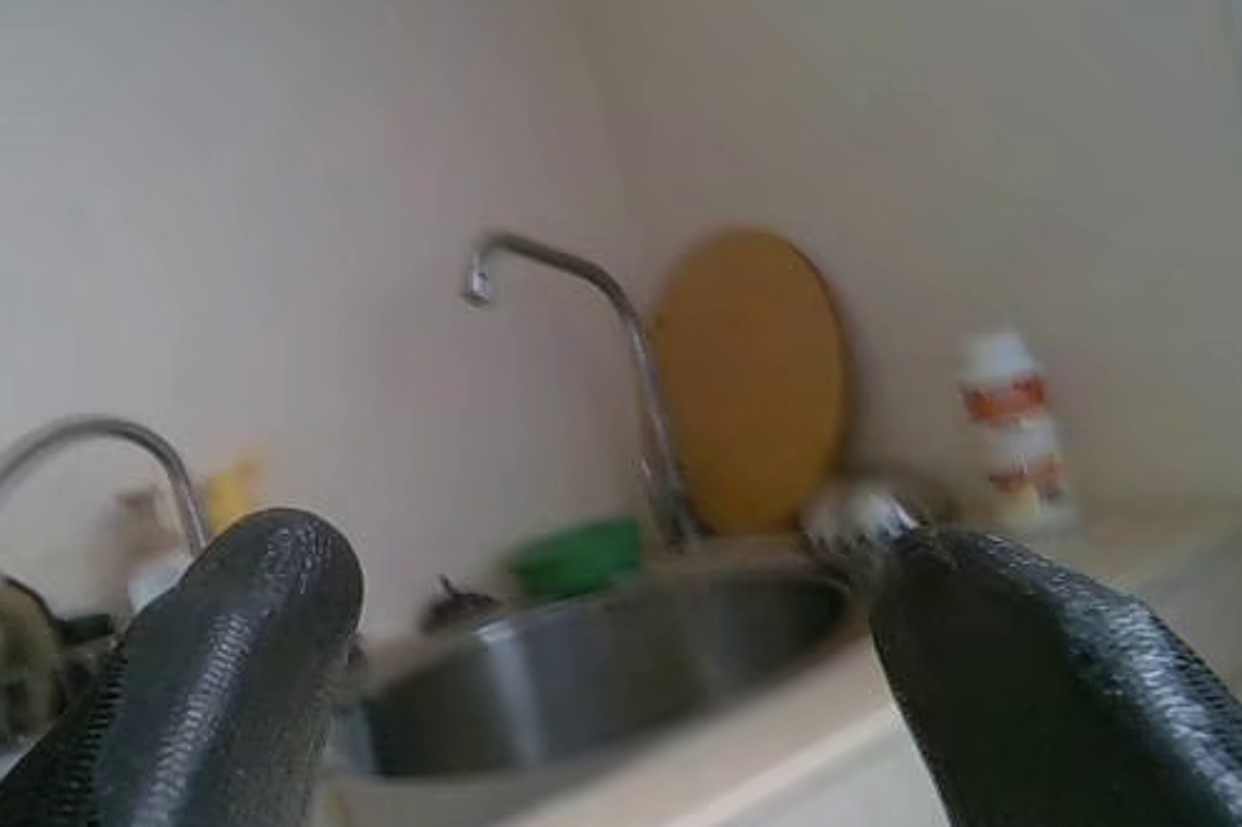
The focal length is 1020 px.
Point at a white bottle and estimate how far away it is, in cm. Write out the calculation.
Location: (1002, 379)
Endpoints: (990, 335), (1041, 528)
Span in the image = sqrt((1041 - 990)^2 + (528 - 335)^2) = 200 px
Actual span ≈ 13.1 cm
Distance from the camera = focal length * actual span / span in the image = 1020 * 13.1 / 200 = 66.8 cm
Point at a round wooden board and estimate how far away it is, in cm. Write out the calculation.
Location: (752, 352)
Endpoints: (725, 234), (790, 525)
Span in the image = sqrt((790 - 725)^2 + (525 - 234)^2) = 298 px
Actual span ≈ 26.4 cm
Distance from the camera = focal length * actual span / span in the image = 1020 * 26.4 / 298 = 90.4 cm
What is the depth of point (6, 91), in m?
0.848
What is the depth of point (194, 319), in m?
0.889
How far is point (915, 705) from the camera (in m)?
0.097
